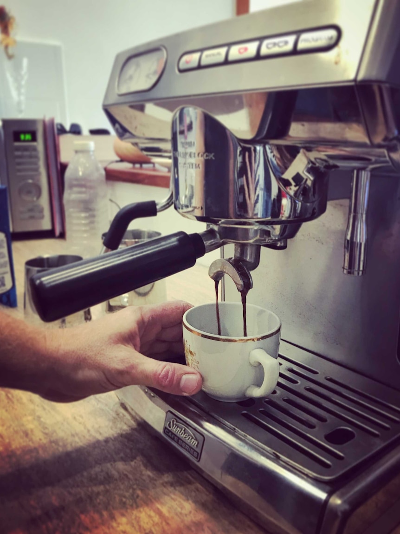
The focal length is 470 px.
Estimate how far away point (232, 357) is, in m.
0.352
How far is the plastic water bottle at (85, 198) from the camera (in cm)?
118.4
